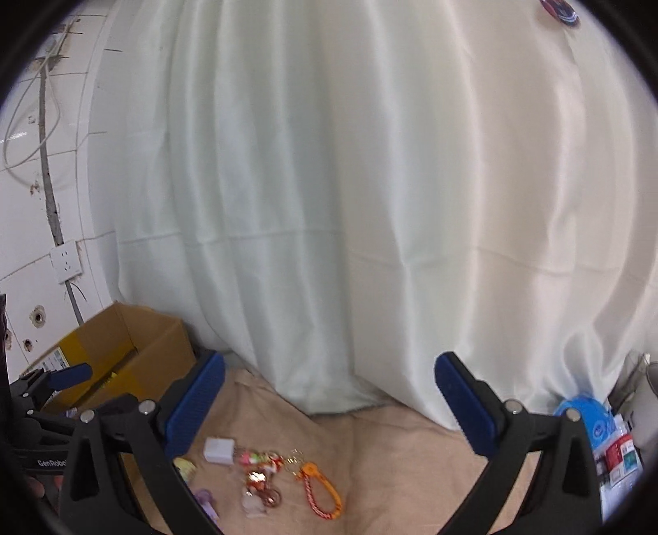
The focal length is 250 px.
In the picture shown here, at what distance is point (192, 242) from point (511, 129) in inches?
17.23

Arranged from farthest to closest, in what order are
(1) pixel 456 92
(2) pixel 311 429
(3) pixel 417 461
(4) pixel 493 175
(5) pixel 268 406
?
(5) pixel 268 406, (2) pixel 311 429, (3) pixel 417 461, (4) pixel 493 175, (1) pixel 456 92

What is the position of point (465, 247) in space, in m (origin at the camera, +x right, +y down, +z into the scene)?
(0.146, -0.035, 0.244)

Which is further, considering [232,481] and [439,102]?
[232,481]

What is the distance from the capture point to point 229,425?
13.87 inches

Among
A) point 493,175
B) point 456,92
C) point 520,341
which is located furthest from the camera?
point 520,341

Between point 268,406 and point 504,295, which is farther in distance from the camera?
point 268,406

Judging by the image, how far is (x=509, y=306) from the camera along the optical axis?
243 millimetres

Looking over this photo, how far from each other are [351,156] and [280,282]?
209 millimetres

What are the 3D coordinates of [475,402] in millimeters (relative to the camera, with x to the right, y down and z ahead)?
(50, 42, 69)

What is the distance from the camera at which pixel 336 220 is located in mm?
316

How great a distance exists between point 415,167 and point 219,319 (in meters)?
0.36

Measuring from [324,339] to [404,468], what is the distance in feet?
0.79

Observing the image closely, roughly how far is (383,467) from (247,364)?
30.2cm

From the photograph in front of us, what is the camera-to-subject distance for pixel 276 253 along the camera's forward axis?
345 millimetres

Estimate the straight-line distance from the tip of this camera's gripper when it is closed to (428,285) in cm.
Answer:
15.1

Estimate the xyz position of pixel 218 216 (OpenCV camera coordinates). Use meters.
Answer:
(-0.156, -0.088, 0.319)

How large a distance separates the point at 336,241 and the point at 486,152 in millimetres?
218

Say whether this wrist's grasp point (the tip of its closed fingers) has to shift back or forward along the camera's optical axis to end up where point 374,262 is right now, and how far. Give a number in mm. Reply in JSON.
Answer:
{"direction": "forward", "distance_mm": 116}

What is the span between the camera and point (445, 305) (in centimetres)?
25.8

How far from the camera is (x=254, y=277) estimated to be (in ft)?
1.18

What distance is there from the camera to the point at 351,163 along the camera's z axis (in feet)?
0.73

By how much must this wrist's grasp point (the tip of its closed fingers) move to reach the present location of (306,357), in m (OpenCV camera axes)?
(-0.042, 0.094, 0.283)

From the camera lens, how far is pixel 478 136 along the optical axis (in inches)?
7.81

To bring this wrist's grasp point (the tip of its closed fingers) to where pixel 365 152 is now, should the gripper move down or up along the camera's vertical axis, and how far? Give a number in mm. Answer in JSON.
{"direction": "up", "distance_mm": 153}

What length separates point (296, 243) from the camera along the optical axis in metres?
0.34

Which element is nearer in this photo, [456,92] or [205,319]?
[456,92]
